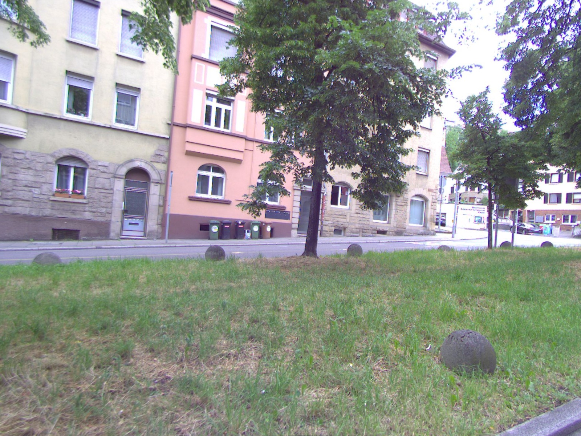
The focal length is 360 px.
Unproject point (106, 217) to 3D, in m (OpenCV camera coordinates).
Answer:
(-8.09, 0.00, 16.02)

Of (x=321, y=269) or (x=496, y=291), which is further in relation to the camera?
(x=321, y=269)

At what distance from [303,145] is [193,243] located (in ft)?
31.5

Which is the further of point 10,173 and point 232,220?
point 232,220

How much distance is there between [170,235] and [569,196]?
57752 millimetres

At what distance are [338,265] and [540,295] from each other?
3501 millimetres

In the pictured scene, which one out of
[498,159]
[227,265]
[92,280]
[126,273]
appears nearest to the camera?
[92,280]

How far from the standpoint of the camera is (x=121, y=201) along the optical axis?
53.8ft

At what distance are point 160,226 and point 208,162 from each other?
3914 mm

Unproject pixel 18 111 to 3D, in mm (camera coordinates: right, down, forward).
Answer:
(-10622, -4009, 14364)

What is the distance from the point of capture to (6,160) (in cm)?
1430

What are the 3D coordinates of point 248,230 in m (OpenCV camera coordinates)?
(-2.17, 0.62, 18.55)

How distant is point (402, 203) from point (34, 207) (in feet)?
67.5

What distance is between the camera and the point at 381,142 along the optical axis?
851 cm

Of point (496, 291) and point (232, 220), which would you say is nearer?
point (496, 291)

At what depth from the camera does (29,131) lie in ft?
48.0

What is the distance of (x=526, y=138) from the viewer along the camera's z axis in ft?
41.4

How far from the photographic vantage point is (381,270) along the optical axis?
7.41 meters

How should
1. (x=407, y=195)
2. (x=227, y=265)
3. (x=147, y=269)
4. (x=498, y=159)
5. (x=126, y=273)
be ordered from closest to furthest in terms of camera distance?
(x=126, y=273) → (x=147, y=269) → (x=227, y=265) → (x=498, y=159) → (x=407, y=195)

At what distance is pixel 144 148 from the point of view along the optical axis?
655 inches

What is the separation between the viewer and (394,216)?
79.6 feet

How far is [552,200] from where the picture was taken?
174 ft

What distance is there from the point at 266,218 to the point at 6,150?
1114 centimetres
